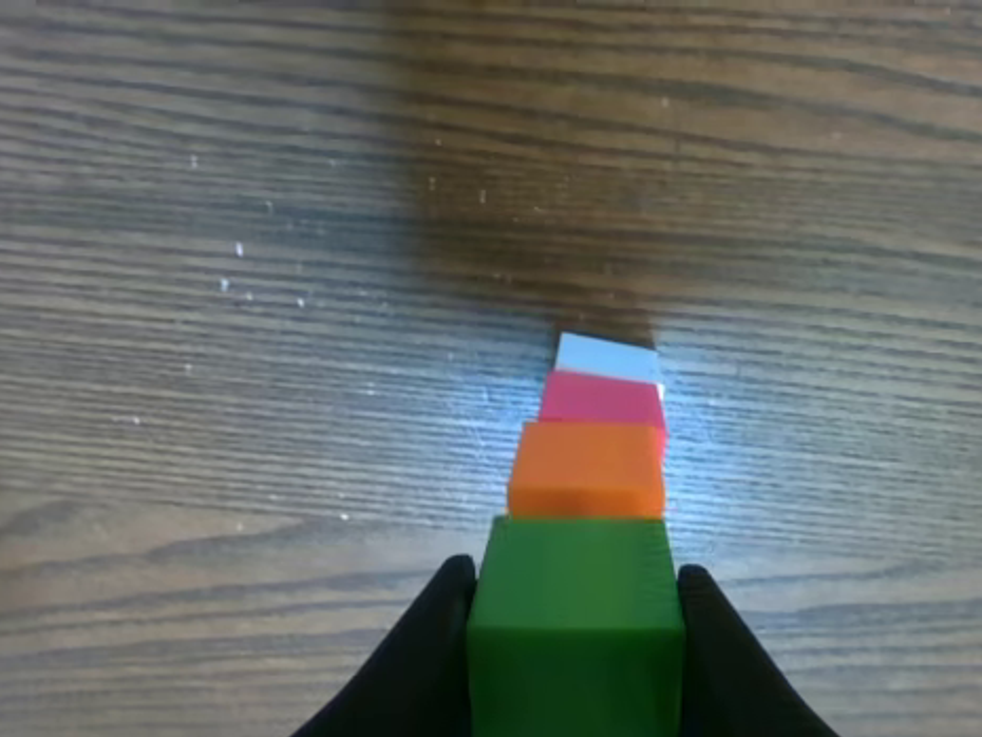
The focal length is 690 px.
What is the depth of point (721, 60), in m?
0.159
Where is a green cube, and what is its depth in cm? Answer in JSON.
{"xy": [573, 619], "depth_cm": 7.8}
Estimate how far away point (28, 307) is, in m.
0.184
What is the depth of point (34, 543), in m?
0.210
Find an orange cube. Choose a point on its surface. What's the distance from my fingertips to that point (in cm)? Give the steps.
Where the fingertips would meet: pixel (575, 600), depth ≈ 9.9 cm
Orange cube: pixel (588, 463), depth ≈ 11.5 cm
Forward = object depth - fingertip depth = 11.5 - 9.9 = 1.6 cm
Right of the fingertips ≈ 0.2 cm
Down from the fingertips ≈ -1.8 cm
Straight-line distance = √(forward² + right² + down²) = √(1.6² + 0.2² + (-1.8)²) = 2.4 cm
